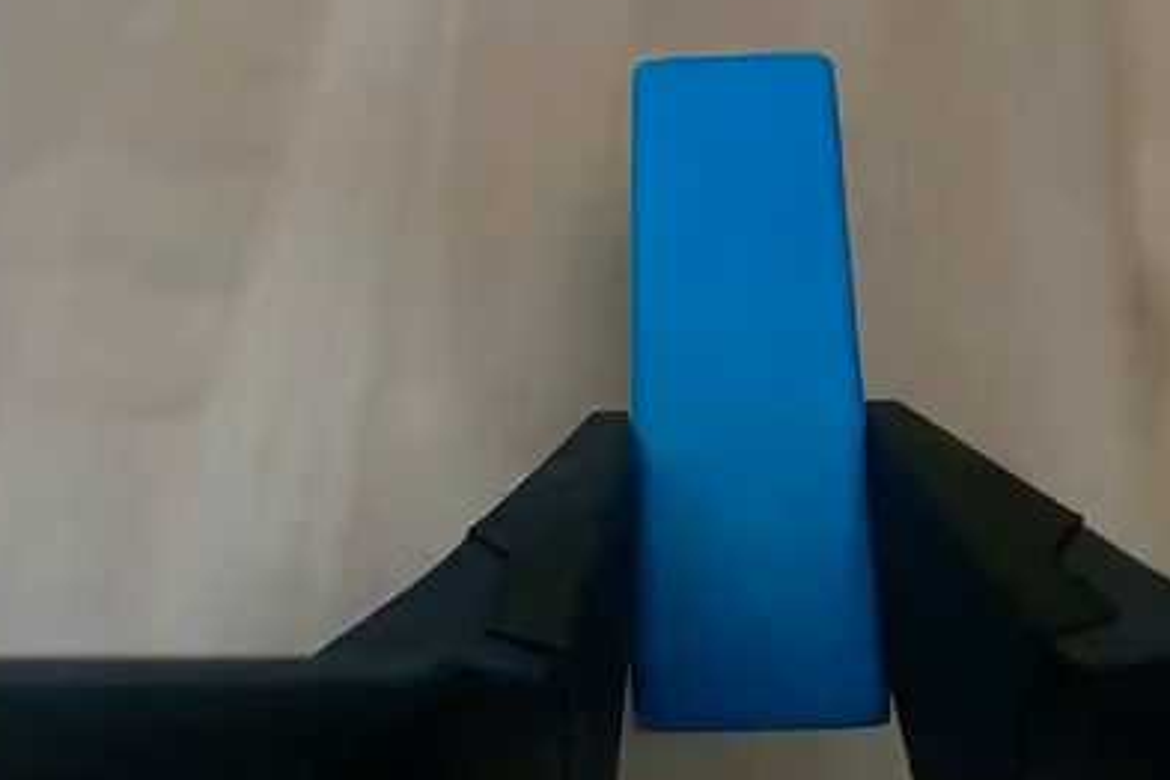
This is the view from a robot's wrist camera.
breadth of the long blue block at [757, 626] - 2.3 cm.
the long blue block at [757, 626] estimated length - 7.2 cm.
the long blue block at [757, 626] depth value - 9.1 cm.
